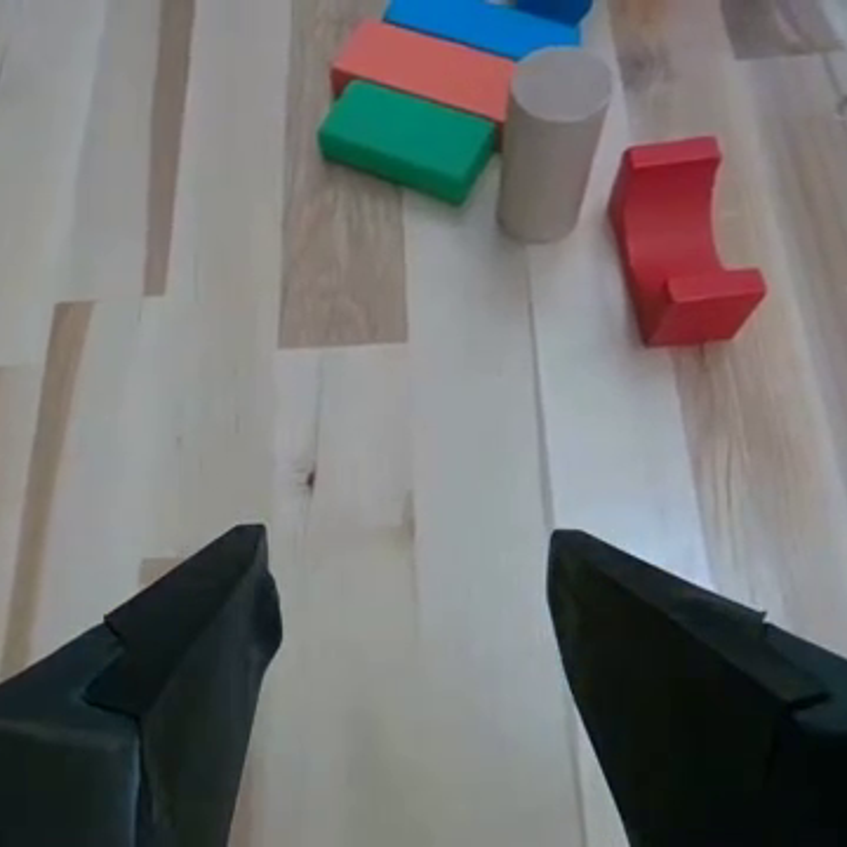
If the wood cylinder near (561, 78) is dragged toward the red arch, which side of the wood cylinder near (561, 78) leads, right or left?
right

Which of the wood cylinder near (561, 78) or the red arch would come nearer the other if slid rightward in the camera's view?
the wood cylinder

